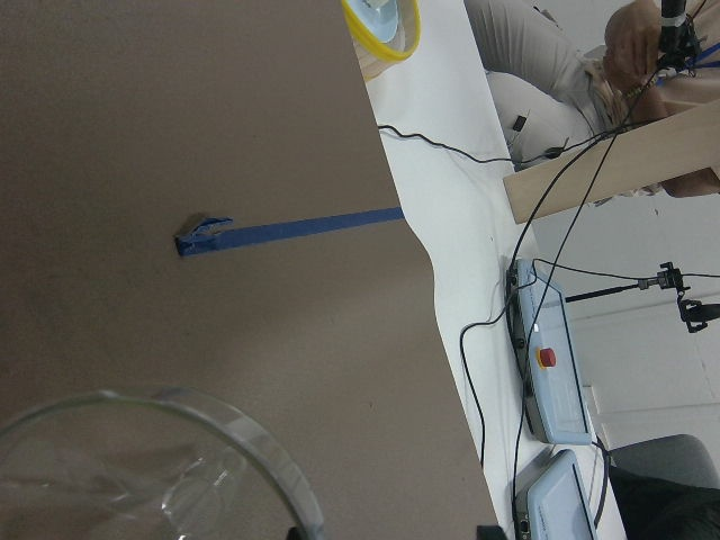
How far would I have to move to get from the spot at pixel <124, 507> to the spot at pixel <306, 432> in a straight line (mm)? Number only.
104
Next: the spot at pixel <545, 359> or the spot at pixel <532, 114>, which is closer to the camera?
spot at pixel <545, 359>
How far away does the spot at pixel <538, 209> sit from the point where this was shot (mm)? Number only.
942
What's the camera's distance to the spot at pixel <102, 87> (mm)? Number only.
238
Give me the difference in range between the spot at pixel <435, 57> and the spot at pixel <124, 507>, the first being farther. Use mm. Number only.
655
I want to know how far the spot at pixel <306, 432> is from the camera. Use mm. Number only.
285
